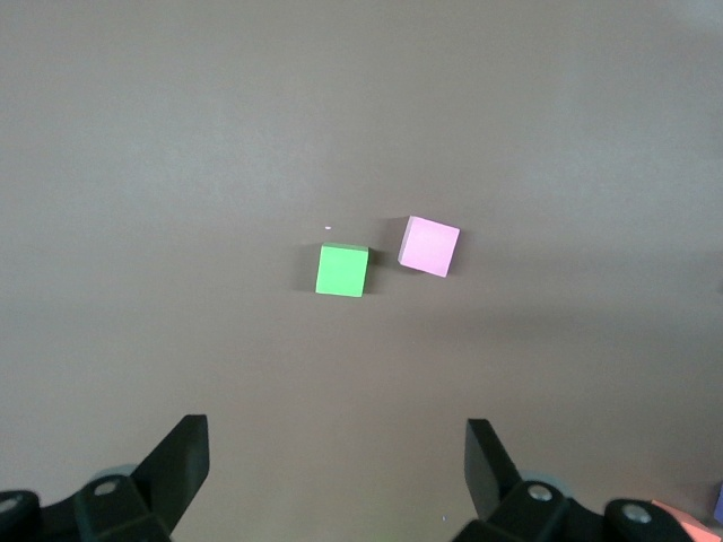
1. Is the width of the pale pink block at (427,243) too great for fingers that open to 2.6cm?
Yes
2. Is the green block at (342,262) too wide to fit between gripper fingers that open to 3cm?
Yes
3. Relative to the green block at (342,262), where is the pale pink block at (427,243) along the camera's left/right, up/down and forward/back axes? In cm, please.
Right 10.6cm, up 2.4cm, back 0.5cm
